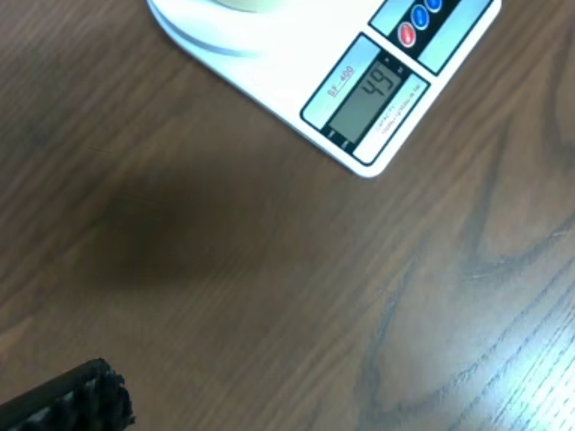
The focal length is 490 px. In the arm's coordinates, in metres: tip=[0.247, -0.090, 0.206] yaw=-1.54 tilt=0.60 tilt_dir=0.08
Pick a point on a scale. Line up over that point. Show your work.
Scale: pixel (344, 60)
Where the gripper would land: (365, 325)
Error right in the image ≈ -0.014 m
Error up in the image ≈ 0.164 m
Image right, in the arm's axes = (cos(yaw), sin(yaw)) = (cos(-1.54), sin(-1.54)) = (0.031, -1.000)
Image up, in the arm's axes = (-sin(yaw), cos(yaw)) = (1.000, 0.031)
Move = error right · image right + error up · image up = -0.014 · (0.031, -1.000) + 0.164 · (1.000, 0.031) = (0.164, 0.019) m
Goal = tip + move = (0.247, -0.090) + (0.164, 0.019) = (0.411, -0.071) m
Length of the move = √(0.164² + 0.019²) = 0.165 m
Lined up before moving (within 0.02 m)? 0.165 ≥ 0.02, so no
